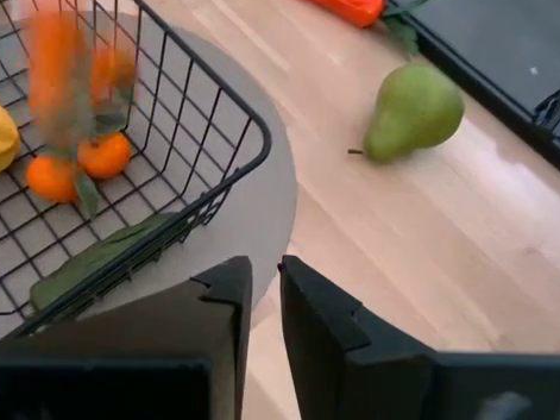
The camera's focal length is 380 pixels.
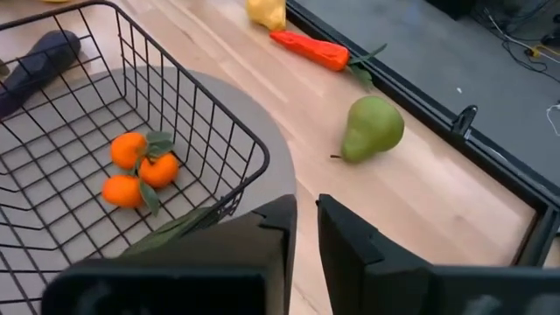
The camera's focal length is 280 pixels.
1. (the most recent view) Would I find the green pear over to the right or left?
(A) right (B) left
(A)
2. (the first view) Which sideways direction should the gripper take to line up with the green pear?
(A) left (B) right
(B)
